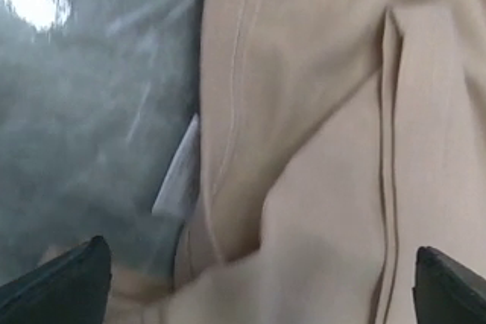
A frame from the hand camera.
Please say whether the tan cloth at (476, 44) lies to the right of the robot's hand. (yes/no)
yes
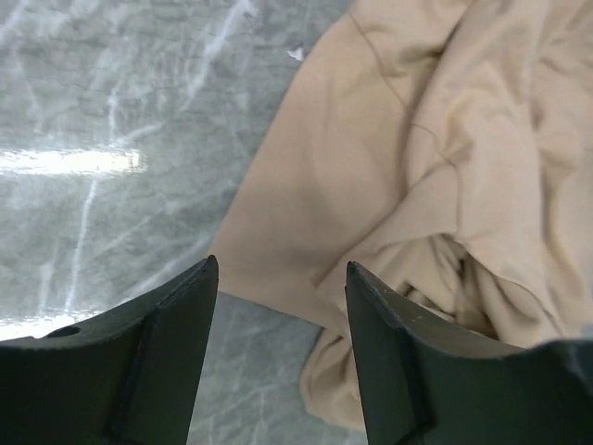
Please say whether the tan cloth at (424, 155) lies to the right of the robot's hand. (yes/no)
yes
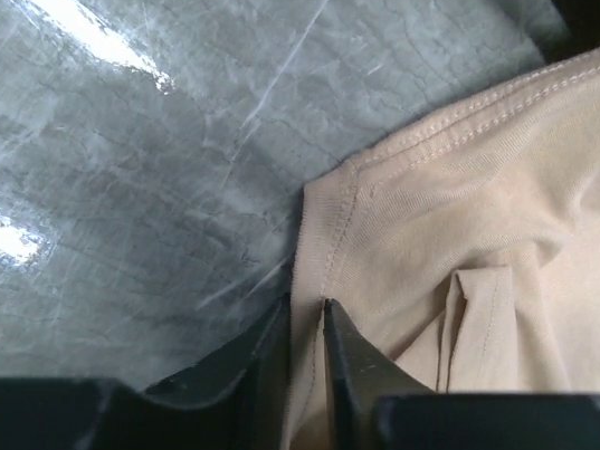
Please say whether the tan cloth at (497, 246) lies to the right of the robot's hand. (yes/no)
yes
